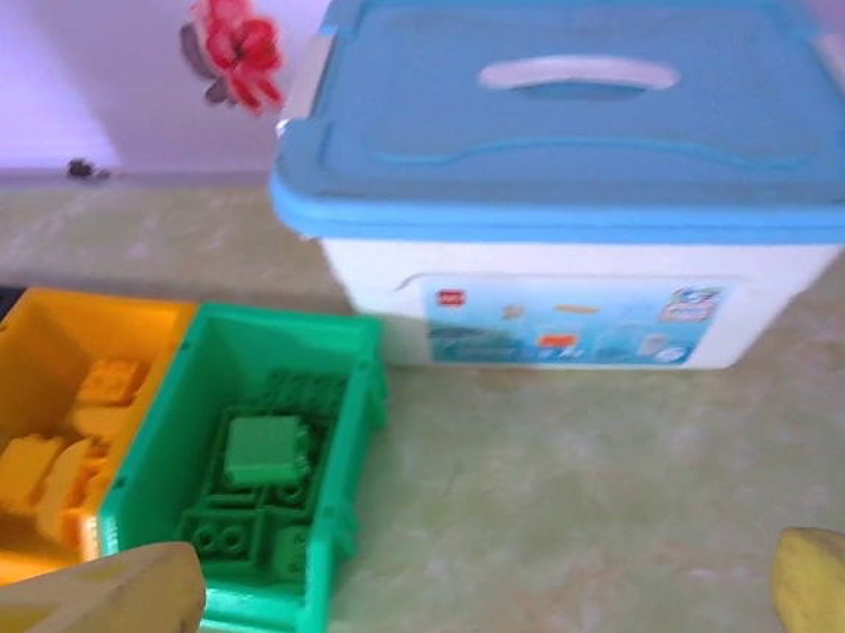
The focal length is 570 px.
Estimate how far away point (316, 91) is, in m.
0.33
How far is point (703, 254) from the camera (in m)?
0.30
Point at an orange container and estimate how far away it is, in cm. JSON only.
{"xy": [85, 357], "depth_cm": 41.0}
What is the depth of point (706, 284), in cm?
33.1
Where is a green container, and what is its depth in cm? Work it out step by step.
Pixel: (272, 541)
Endpoints: (207, 625), (277, 311)
Span in pixels = √((277 - 207)² + (625 - 311)²) = 322 px
True span ≈ 18.2 cm
Depth = focal length × true span / span in pixels = 570 × 18.2 / 322 = 32.2 cm
